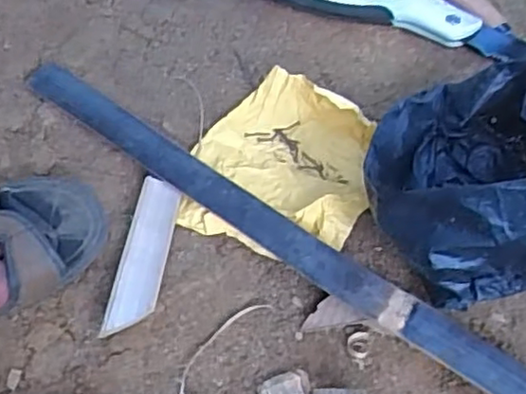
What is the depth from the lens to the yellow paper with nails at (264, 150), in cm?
54.7
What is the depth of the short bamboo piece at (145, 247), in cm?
50.5
